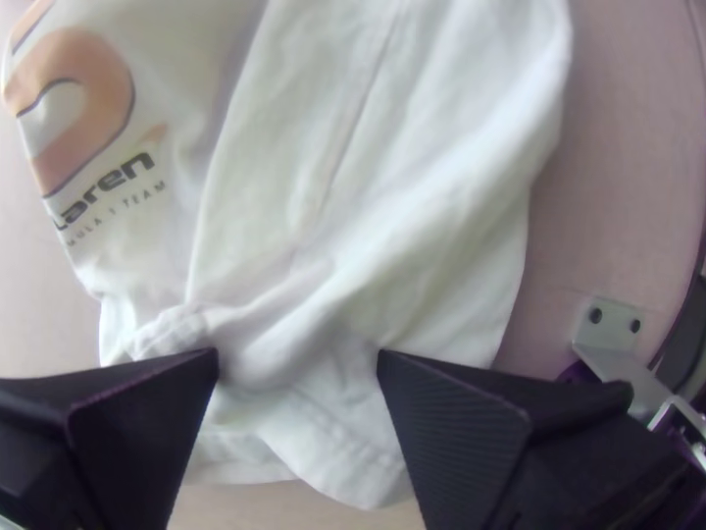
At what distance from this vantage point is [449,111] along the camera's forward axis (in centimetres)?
9.5

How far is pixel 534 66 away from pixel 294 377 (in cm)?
13.3

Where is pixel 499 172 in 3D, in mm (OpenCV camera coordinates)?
(45, -28, 93)

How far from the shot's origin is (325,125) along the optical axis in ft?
0.310

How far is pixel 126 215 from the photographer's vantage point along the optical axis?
11.2 cm

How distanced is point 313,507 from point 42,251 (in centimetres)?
23.6

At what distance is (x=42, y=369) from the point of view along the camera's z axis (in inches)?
6.27

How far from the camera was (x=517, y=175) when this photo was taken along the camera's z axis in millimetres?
96

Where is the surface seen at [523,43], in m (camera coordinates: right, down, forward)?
(0.061, -0.073, 0.086)

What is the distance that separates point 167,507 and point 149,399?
0.034m

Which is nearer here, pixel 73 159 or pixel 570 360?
pixel 73 159

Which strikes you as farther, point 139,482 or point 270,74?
point 270,74

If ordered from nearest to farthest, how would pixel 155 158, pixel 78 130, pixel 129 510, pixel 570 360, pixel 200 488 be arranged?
pixel 129 510 < pixel 78 130 < pixel 155 158 < pixel 570 360 < pixel 200 488

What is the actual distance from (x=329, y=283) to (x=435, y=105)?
0.210 ft

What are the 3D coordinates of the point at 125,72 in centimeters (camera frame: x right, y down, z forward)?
(-6.6, -6.1, 7.3)

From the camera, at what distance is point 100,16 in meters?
0.054

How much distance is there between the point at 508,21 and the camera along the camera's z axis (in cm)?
8.3

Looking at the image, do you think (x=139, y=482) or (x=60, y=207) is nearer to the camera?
(x=139, y=482)

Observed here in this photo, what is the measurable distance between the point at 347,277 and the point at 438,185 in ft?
0.126

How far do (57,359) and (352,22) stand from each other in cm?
25.1

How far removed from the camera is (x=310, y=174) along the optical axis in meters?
0.099

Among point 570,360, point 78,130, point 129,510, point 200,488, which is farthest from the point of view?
point 200,488

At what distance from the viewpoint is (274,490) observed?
0.577 ft
